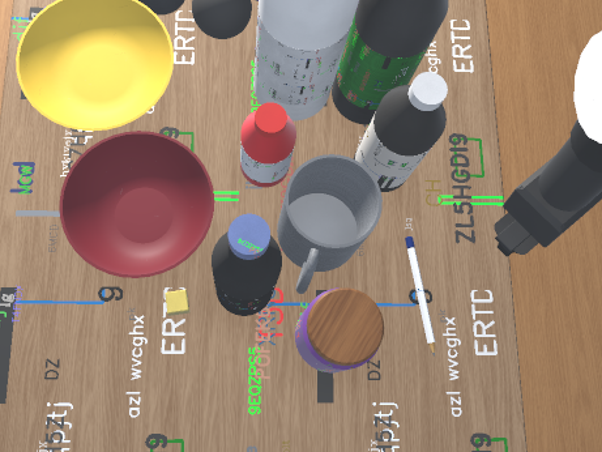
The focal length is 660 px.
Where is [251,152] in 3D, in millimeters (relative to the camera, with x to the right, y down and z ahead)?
(-48, -71, 632)

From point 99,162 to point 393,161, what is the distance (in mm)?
299

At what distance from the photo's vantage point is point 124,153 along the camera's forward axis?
2.234 feet

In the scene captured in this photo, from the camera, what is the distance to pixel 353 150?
73.7 cm

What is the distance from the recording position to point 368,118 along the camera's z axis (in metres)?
0.73

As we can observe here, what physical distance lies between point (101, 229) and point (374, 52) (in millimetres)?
327

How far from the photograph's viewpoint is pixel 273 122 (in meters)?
0.60

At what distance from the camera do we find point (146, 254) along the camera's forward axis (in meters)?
0.68

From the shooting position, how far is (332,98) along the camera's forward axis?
751mm

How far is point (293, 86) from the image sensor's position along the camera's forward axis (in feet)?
2.16

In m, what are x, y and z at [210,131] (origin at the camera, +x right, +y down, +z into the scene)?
(-0.100, -0.105, 0.726)

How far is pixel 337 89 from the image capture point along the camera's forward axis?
72.0 cm

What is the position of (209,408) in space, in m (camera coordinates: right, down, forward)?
(-0.091, 0.181, 0.652)

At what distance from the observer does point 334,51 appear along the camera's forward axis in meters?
0.61
